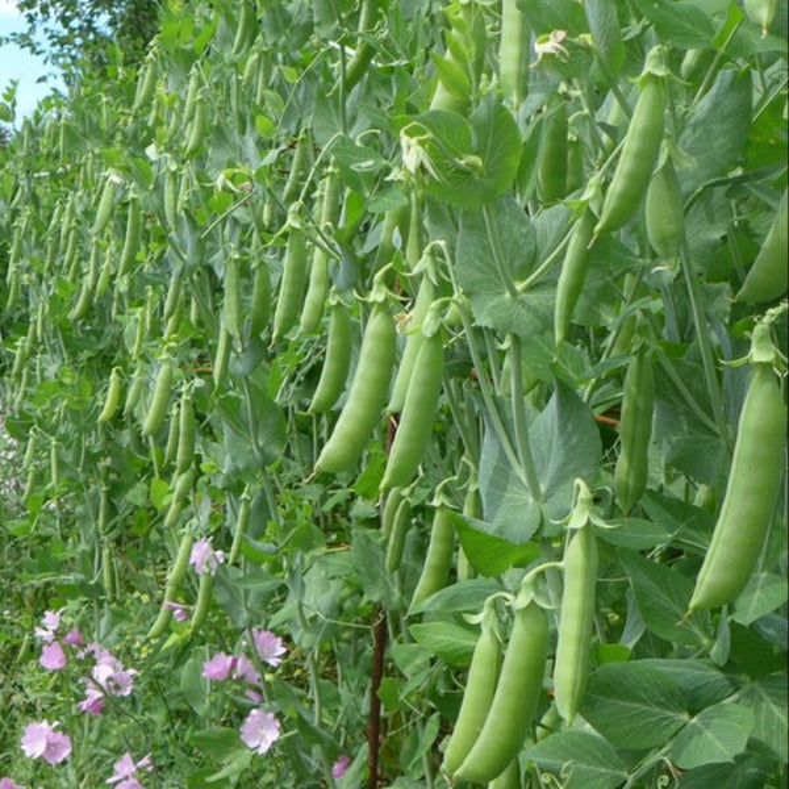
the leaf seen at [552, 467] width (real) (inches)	1.7
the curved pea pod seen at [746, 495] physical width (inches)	0.7
